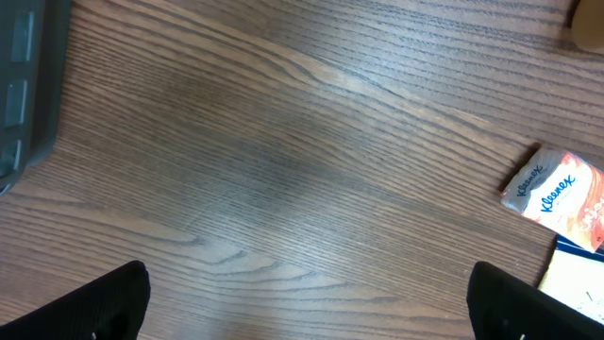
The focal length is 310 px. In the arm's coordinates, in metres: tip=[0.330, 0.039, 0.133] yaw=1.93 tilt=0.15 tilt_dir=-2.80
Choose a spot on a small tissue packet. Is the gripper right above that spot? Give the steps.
Small tissue packet: at (554, 192)
Spot straight below the gripper: (302, 158)
Gap right in the image ~ 0.171 m
Gap up in the image ~ -0.013 m
Image right, in the arm's axes = (cos(yaw), sin(yaw)) = (cos(1.93), sin(1.93)) = (-0.352, 0.936)
Image up, in the arm's axes = (-sin(yaw), cos(yaw)) = (-0.936, -0.352)
Move = gap right * image right + gap up * image up = 0.171 * (-0.352, 0.936) + (-0.013) * (-0.936, -0.352) = (-0.048, 0.165) m
Goal = tip + move = (0.330, 0.039) + (-0.048, 0.165) = (0.282, 0.204) m
Distance to move = sqrt((-0.048)**2 + 0.165**2) = 0.172 m
Lined up (within 0.02 m)? 0.172 >= 0.02, so no
